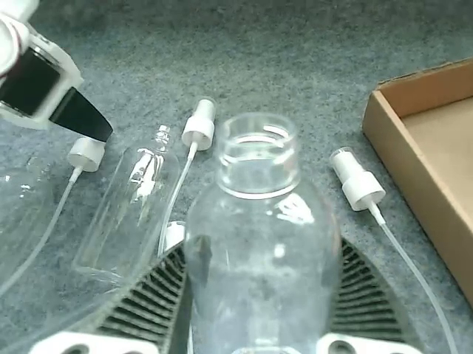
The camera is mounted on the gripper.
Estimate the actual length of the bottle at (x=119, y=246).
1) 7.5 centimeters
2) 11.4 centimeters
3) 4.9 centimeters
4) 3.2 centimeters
2) 11.4 centimeters
